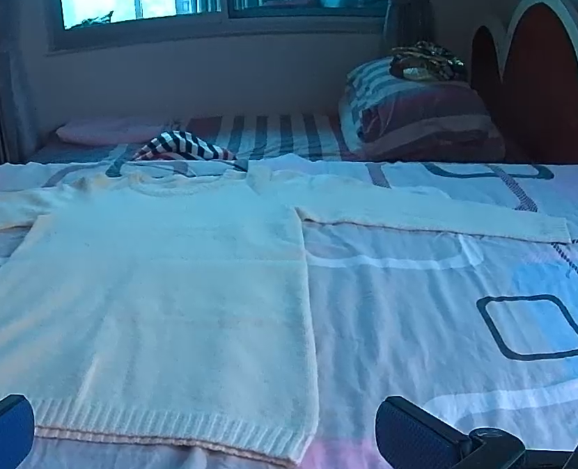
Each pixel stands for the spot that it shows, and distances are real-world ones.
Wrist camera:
**Question:** What's the spatial distance between the spot at pixel <60, 195> and the spot at pixel <379, 293>? Answer in a sentence.
**Answer:** The actual distance between the spot at pixel <60, 195> and the spot at pixel <379, 293> is close to 542 millimeters.

**Question:** What's the spatial distance between the spot at pixel <540, 236> and the spot at pixel <570, 305>? Answer in a sentence.
**Answer:** The actual distance between the spot at pixel <540, 236> and the spot at pixel <570, 305> is close to 161 millimeters.

**Question:** What's the spatial distance between the spot at pixel <333, 1> and the spot at pixel <75, 101>? Answer in a sentence.
**Answer:** The actual distance between the spot at pixel <333, 1> and the spot at pixel <75, 101> is close to 1349 millimeters.

**Question:** Need depth of the spot at pixel <75, 101> from the camera. Answer in a sentence.
**Answer:** Along the camera's viewing axis, the spot at pixel <75, 101> is 2312 millimeters out.

**Question:** How much farther from the camera is the spot at pixel <501, 46> than the spot at pixel <540, 236>? Answer in a sentence.
**Answer:** The depth offset of the spot at pixel <501, 46> relative to the spot at pixel <540, 236> is 1236 millimeters.

**Question:** Given 1000 millimeters, is the spot at pixel <60, 195> nearer the camera than that?
**Answer:** Yes.

**Question:** How far back from the lens is the spot at pixel <333, 1>? Answer in a sentence.
**Answer:** Seen from the camera, the spot at pixel <333, 1> lies at a depth of 2367 millimeters.

